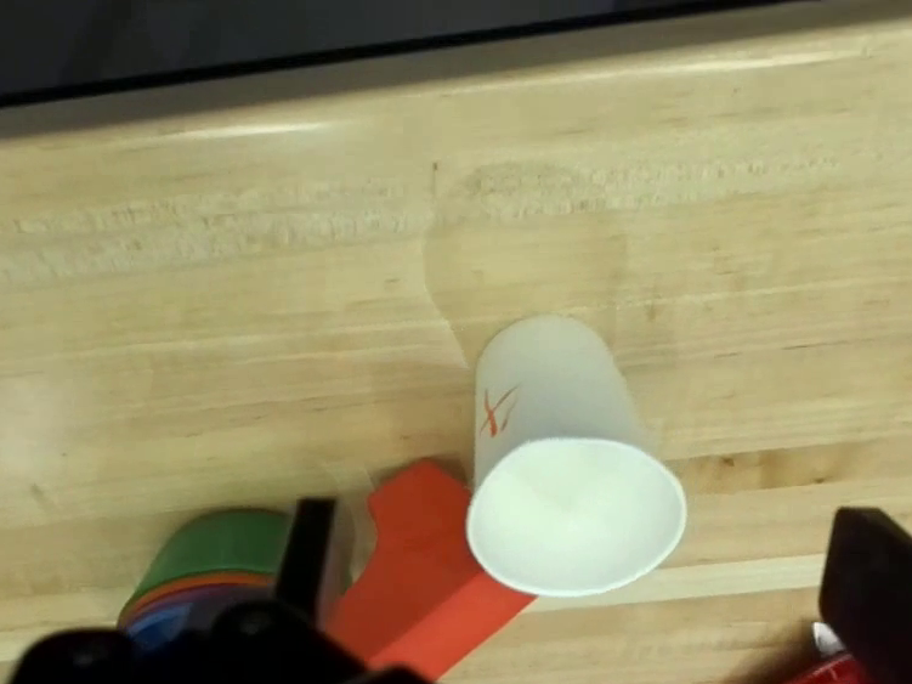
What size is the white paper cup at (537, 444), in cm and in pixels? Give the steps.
Actual size ≈ 10.5 cm
Edges: (487, 349), (613, 589)
Size in pixels = √((613 - 487)² + (589 - 349)²) = 271 px
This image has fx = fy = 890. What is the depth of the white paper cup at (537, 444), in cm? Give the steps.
Distance from the camera = focal length · actual size / size in pixels = 890 · 10.5 / 271 = 34.5 cm
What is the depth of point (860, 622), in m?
0.148
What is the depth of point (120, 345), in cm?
36.1
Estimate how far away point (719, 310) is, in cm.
36.0
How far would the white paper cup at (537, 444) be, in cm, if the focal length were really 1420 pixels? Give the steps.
Distance from the camera = focal length · actual size / size in pixels = 1420 · 10.5 / 271 = 55.0 cm
